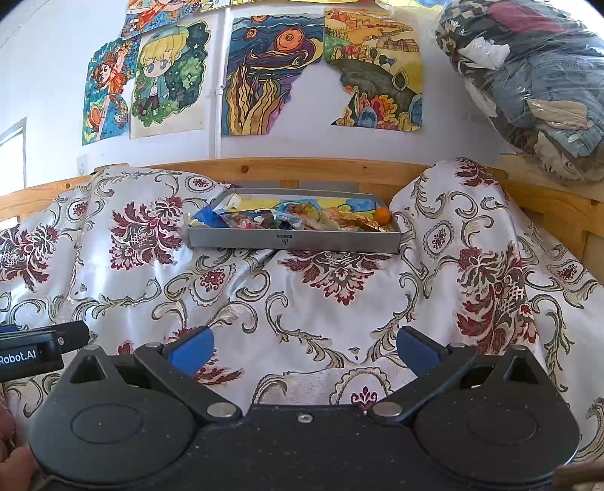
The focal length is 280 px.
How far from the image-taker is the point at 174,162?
70.1cm

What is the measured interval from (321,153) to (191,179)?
0.326 meters

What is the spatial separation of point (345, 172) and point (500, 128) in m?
0.380

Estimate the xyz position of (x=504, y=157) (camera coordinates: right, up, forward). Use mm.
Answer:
(525, 269, 571)

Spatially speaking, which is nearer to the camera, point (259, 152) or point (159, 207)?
point (159, 207)

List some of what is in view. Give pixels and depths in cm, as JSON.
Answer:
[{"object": "box", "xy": [295, 240], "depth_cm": 43.2}, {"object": "wooden rail", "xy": [310, 168], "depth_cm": 62.9}, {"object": "small orange fruit", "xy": [382, 215], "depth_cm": 49.2}]

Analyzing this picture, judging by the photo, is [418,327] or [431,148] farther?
[431,148]

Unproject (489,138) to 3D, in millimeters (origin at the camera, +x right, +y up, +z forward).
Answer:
(519, 343, 618)

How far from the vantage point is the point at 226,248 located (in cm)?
47.3

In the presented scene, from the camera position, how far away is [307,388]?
222 mm

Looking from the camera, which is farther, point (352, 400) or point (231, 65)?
point (231, 65)

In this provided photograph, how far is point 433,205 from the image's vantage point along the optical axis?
47.2cm

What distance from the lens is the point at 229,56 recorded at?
59.7 centimetres

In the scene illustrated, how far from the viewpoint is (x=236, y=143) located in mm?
680

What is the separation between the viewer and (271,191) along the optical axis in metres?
0.651

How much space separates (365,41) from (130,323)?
2.630 feet

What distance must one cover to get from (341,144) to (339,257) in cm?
38.5

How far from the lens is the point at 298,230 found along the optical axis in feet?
1.387
